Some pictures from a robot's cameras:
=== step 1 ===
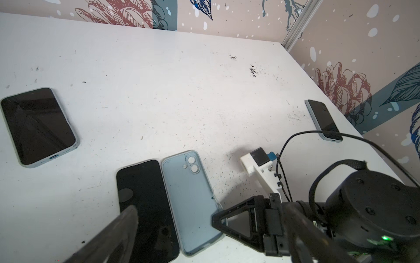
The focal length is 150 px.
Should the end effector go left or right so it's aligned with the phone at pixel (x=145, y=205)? For alignment with the phone at pixel (x=145, y=205), the direction of travel is left.
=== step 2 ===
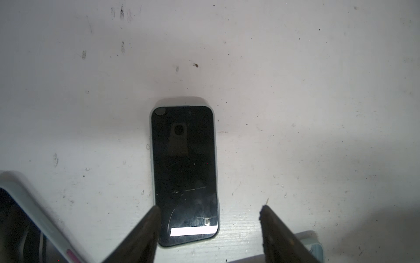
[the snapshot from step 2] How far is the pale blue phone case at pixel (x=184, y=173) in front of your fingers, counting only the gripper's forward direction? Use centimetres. The forward offset of the pale blue phone case at pixel (x=184, y=173) from the gripper's fingertips along the tool axis is 6.8 cm.
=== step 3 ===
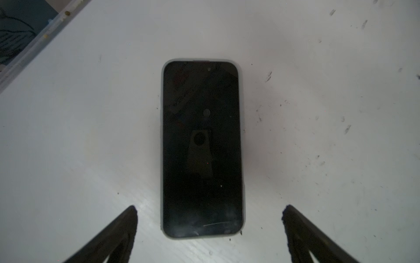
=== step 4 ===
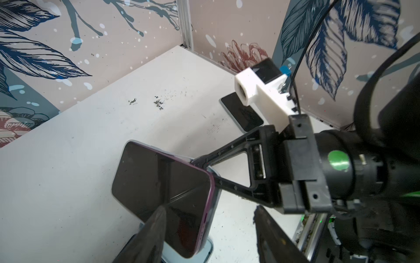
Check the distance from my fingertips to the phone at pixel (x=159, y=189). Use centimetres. Right now, the phone at pixel (x=159, y=189) is 8.3 cm from the gripper tips.
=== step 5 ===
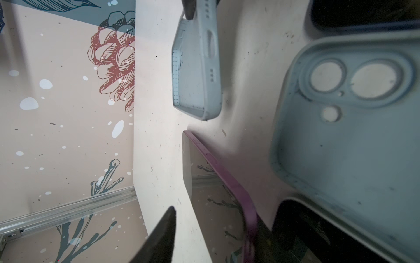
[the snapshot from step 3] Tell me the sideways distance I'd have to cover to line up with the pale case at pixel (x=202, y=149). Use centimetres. Measured sideways from the fingers, the position of the pale case at pixel (x=202, y=149) is 0.5 cm to the left.
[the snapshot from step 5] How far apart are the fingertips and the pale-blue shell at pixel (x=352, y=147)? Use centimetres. The gap from the gripper tips to the pale-blue shell at pixel (x=352, y=147) is around 8.4 cm.
